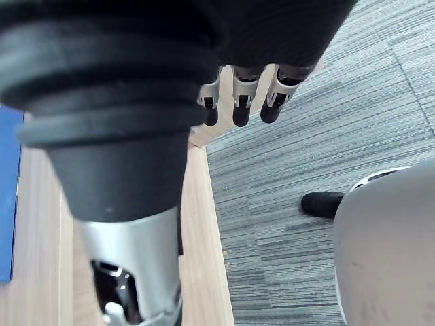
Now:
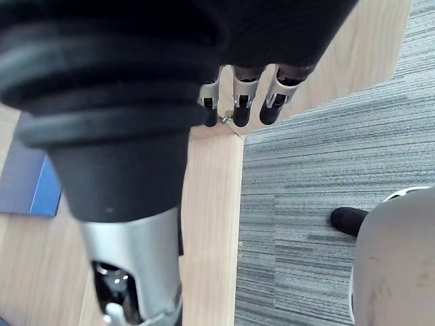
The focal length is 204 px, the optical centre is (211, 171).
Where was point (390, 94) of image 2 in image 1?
[325, 82]
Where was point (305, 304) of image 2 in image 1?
[299, 295]
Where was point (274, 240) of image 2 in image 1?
[256, 240]
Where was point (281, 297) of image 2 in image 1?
[275, 295]
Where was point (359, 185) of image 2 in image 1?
[318, 170]
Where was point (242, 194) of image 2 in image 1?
[216, 203]
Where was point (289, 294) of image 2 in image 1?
[282, 290]
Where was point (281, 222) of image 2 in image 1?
[258, 221]
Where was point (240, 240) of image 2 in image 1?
[224, 249]
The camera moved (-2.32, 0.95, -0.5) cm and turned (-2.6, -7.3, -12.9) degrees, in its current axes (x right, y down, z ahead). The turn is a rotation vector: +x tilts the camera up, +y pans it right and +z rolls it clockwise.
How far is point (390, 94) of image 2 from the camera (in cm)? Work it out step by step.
In image 1: (325, 82)
Lens distortion: small
Corrected for the turn = (325, 82) rotated by (2.6, 7.3, 12.9) degrees = (385, 96)
Parallax in x = 385 - 390 = -5 px, too small to triangulate
Depth by eye ≈ 54.1 cm
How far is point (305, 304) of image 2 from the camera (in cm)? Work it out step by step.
In image 1: (299, 295)
Lens distortion: small
Corrected for the turn = (299, 295) rotated by (2.6, 7.3, 12.9) degrees = (298, 309)
Parallax in x = 298 - 305 = -7 px, too small to triangulate
Depth by eye ≈ 50.9 cm
